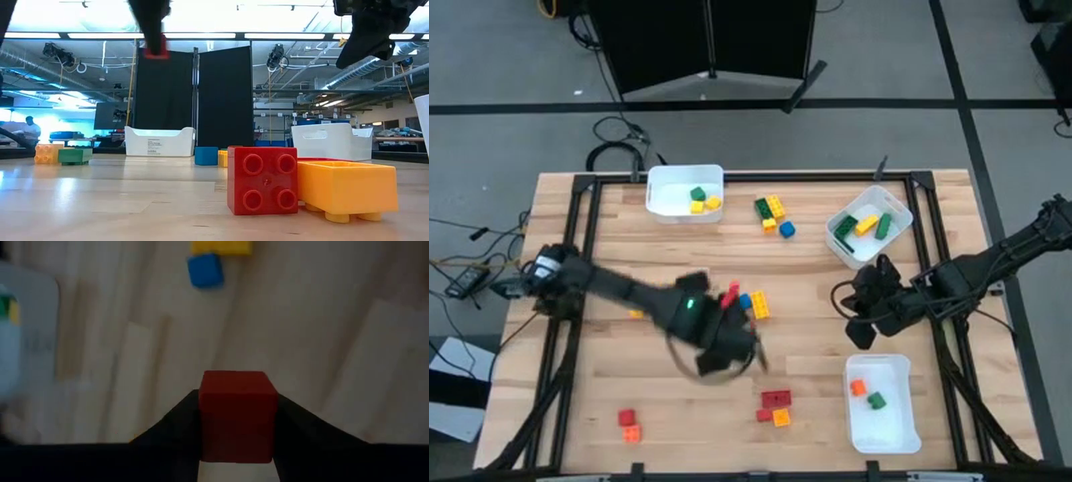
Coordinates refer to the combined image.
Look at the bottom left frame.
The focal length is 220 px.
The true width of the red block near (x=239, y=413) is 0.03m.
